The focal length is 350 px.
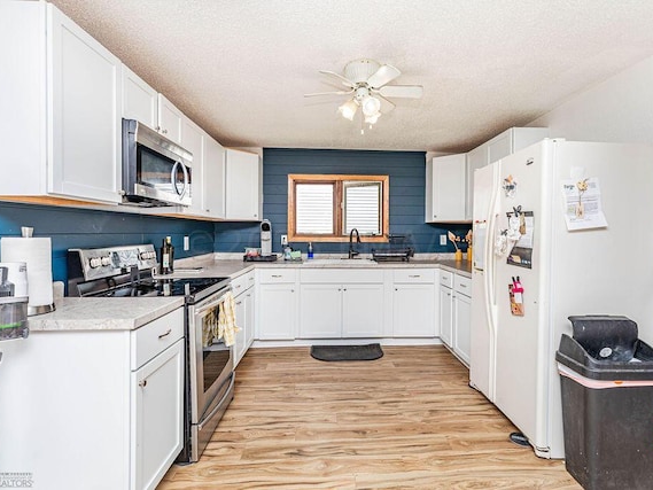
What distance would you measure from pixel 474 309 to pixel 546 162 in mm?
1245

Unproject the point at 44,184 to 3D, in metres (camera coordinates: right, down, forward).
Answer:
(-1.08, -0.23, 1.37)

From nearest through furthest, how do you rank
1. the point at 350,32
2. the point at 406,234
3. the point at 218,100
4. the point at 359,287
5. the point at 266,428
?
the point at 350,32
the point at 266,428
the point at 218,100
the point at 359,287
the point at 406,234

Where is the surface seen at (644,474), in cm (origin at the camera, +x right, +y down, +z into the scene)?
(147, 106, 162)

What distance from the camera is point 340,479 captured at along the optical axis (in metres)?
1.76

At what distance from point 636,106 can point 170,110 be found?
2.96 m

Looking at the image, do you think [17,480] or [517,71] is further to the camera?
[517,71]

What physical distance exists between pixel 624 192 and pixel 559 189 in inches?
14.7

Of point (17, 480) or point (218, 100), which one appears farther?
point (218, 100)

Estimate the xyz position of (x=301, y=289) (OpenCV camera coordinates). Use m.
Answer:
(-0.26, 0.46, 3.63)

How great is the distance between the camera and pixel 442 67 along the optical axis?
2177 mm

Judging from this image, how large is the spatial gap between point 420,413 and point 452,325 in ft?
3.96

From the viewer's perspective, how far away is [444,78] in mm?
2338

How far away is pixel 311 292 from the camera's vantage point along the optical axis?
11.9ft

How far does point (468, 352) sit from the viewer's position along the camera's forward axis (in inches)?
120

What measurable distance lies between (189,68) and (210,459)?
90.3 inches

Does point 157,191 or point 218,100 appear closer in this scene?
point 157,191

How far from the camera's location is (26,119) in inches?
53.9

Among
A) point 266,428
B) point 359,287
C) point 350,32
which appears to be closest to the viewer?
point 350,32

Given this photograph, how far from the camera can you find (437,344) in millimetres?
3730

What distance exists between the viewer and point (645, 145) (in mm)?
1890

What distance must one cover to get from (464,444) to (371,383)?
91 cm

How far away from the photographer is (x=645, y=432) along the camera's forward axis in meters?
1.62
